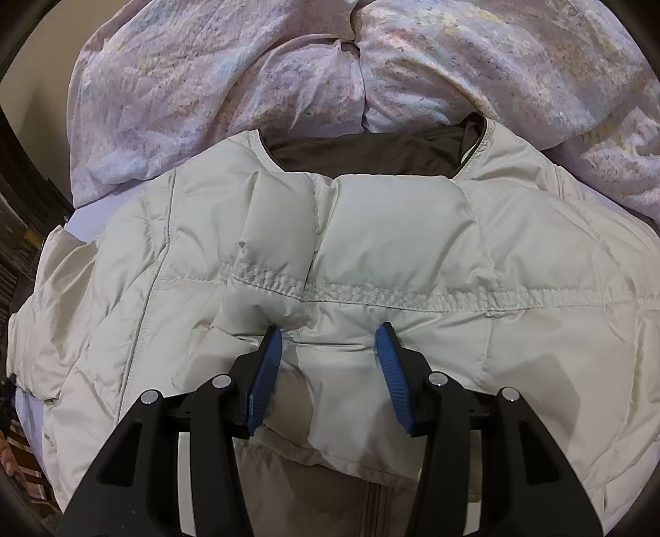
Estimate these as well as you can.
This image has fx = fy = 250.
the floral quilt at <255, 83> observed depth: 190 millimetres.
pixel <127, 389> distance from lens: 109 millimetres.
farther item, the cream puffer jacket at <412, 231> vs pixel <263, 93>: Pixel <263, 93>.
farther target (pixel <114, 225>, pixel <220, 336>): Pixel <114, 225>.
pixel <418, 274> observed depth: 114 millimetres.
